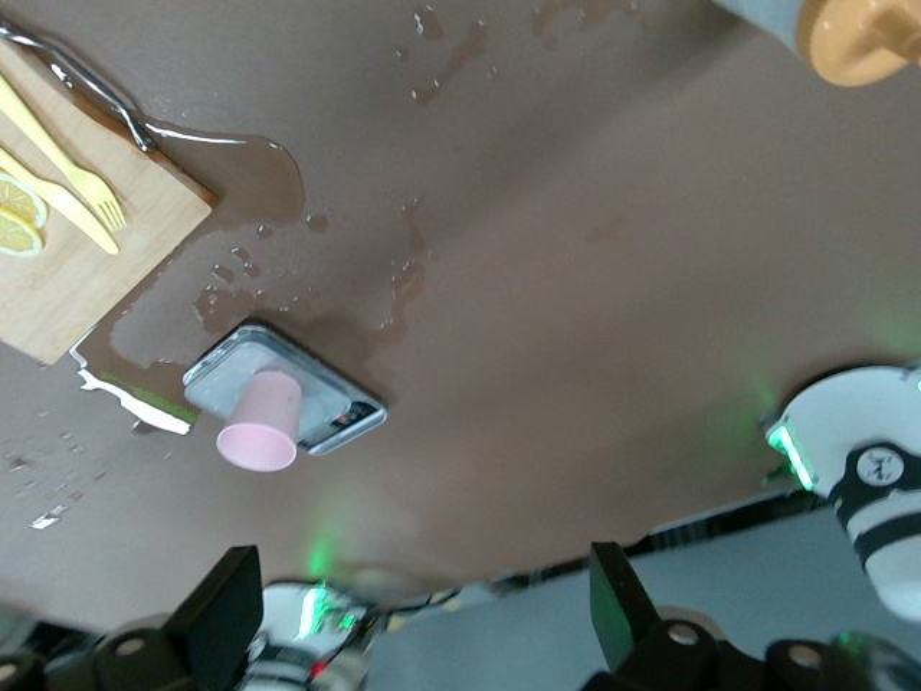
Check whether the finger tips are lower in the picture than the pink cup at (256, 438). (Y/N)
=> Y
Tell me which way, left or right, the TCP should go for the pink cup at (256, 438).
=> left
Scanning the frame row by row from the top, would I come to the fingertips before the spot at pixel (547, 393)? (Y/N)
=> N
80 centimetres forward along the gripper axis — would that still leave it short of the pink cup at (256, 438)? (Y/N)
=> N
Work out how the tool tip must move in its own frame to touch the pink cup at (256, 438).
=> left 18.7 centimetres / down 7.1 centimetres / forward 37.2 centimetres
